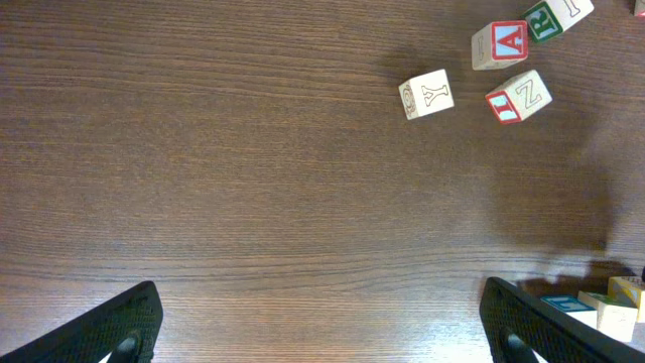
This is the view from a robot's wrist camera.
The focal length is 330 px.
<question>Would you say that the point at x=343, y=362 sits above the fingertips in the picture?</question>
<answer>no</answer>
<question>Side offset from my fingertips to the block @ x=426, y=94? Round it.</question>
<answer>right by 8 centimetres</answer>
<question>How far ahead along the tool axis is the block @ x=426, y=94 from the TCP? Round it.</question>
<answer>19 centimetres</answer>
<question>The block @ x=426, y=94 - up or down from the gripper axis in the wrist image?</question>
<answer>up</answer>
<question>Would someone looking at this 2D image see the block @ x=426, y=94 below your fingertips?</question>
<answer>no</answer>
